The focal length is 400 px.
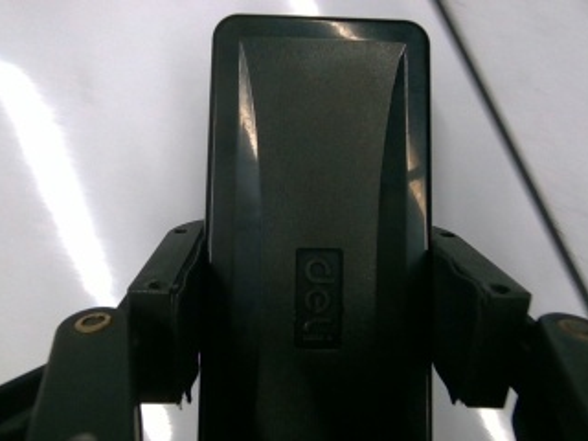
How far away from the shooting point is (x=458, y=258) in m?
0.074

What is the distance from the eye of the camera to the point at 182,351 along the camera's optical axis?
6.4cm

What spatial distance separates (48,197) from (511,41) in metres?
0.150

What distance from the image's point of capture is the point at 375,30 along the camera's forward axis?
81mm

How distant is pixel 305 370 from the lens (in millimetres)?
73

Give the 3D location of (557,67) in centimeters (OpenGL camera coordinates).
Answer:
(8.4, 4.9, -13.3)

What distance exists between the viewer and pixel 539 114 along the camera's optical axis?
0.428ft

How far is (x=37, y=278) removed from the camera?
0.106 meters

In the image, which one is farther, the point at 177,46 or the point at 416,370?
the point at 177,46

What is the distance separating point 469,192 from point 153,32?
0.345 ft

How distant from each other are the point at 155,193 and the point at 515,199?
0.106 meters

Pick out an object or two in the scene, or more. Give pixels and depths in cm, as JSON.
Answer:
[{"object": "black box", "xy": [318, 212], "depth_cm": 7.7}, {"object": "lid label", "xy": [318, 296], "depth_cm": 7.4}]

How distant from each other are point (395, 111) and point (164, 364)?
0.063 m

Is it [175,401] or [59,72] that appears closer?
[175,401]

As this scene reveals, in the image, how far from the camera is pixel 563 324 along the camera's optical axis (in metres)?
0.062

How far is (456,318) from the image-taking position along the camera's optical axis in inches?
2.72

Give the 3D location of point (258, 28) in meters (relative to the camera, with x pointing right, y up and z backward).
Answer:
(-0.007, 0.039, -0.080)
